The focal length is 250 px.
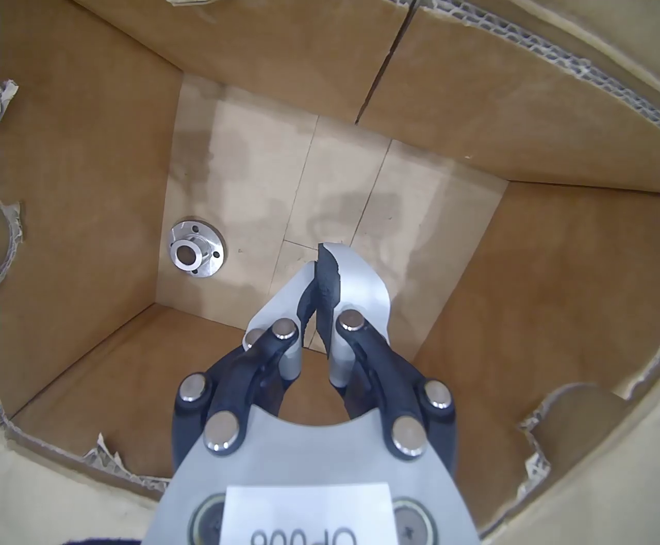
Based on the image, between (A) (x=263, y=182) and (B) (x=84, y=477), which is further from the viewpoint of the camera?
(A) (x=263, y=182)

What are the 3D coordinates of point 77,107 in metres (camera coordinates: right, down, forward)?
(-0.129, -0.083, 0.120)

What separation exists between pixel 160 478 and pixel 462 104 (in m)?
0.24

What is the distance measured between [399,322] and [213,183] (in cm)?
22.8

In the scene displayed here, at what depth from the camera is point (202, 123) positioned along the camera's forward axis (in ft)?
0.68

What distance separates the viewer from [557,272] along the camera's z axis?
0.14m

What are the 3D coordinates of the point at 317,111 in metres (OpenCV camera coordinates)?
(-0.003, -0.120, 0.191)

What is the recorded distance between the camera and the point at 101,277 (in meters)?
0.18

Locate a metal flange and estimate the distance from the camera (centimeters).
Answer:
[197, 248], 22.4 centimeters

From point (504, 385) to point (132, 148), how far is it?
0.30 meters

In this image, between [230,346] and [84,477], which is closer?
[84,477]

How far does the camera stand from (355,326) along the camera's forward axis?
85mm

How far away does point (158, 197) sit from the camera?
0.22 m

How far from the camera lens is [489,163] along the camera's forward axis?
6.83 inches

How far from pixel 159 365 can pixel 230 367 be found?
0.17m

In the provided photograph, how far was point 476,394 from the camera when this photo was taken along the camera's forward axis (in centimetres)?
17.5

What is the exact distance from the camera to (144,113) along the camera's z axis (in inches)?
6.69

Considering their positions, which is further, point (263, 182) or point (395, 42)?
point (263, 182)
